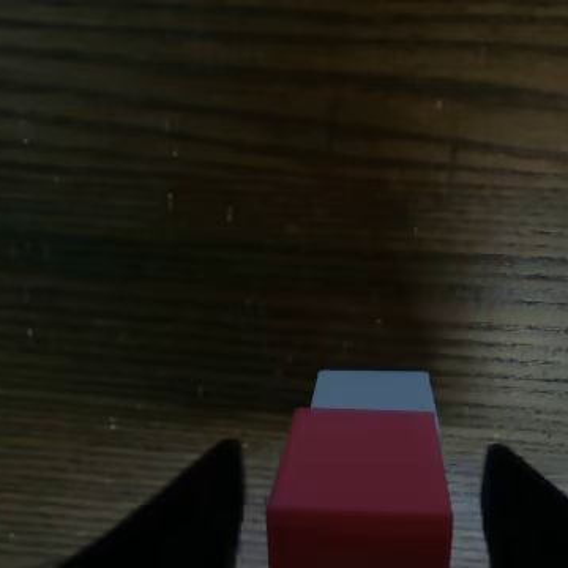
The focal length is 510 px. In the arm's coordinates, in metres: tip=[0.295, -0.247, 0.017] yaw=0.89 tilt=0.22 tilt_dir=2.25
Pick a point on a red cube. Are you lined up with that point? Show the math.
Red cube: pixel (358, 515)
Where the gripper would land: (359, 406)
Gap right in the image ~ 0.001 m
Gap up in the image ~ 0.012 m, after correcting for the viewing angle (in raw pixels, the point is below the landing spot)
Image right, in the arm's axes = (cos(yaw), sin(yaw)) = (cos(0.89), sin(0.89)) = (0.629, 0.777)
Image up, in the arm's axes = (-sin(yaw), cos(yaw)) = (-0.777, 0.629)
Move = gap right * image right + gap up * image up = 0.001 * (0.629, 0.777) + 0.012 * (-0.777, 0.629) = (-0.009, 0.008) m
Target = tip + move = (0.295, -0.247) + (-0.009, 0.008) = (0.286, -0.239) m
Distance to move = sqrt((-0.009)**2 + 0.008**2) = 0.012 m
Lined up (within 0.02 m)? 0.012 < 0.02, so yes
